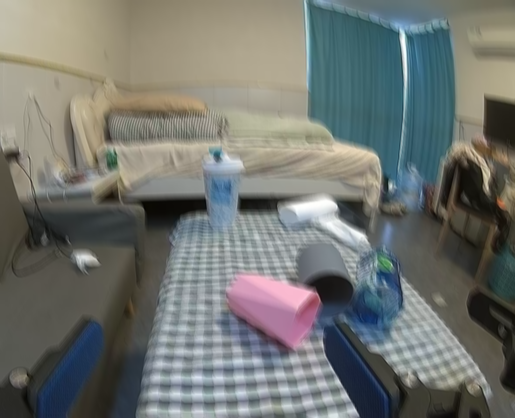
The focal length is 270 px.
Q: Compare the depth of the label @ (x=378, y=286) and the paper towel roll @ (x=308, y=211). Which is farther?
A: paper towel roll
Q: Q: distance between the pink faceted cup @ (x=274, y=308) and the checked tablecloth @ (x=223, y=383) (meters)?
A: 0.088
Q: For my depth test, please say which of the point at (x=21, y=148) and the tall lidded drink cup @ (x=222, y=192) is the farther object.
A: point at (x=21, y=148)
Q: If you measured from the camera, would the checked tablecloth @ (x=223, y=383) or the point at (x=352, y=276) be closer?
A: checked tablecloth @ (x=223, y=383)
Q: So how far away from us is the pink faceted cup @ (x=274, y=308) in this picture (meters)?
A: 0.251
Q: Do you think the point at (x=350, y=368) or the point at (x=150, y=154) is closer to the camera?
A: point at (x=350, y=368)
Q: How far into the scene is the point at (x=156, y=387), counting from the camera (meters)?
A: 0.193
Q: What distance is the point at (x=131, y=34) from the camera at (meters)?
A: 2.451
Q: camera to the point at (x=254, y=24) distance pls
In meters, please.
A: 2.715
